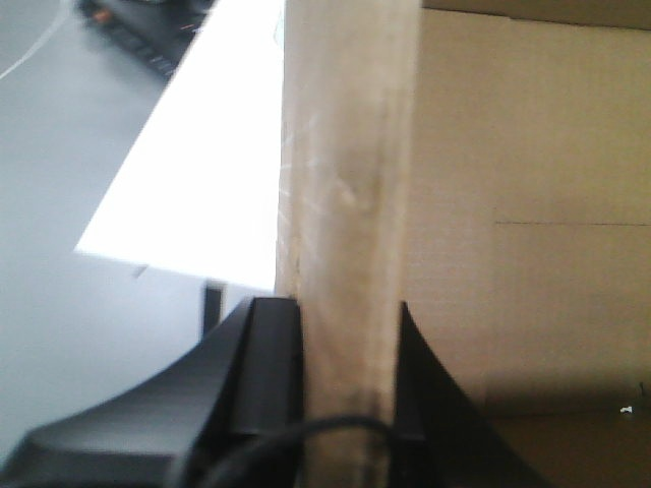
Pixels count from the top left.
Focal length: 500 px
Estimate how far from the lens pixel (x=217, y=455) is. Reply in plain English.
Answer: From the viewpoint of this photo, pixel (x=217, y=455) is 69 millimetres away.
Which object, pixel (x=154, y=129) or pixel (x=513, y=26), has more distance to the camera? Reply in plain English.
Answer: Seen from the camera, of pixel (x=154, y=129) and pixel (x=513, y=26) the further one is pixel (x=154, y=129).
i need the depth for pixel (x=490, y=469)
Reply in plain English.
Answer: The depth of pixel (x=490, y=469) is 64 millimetres.
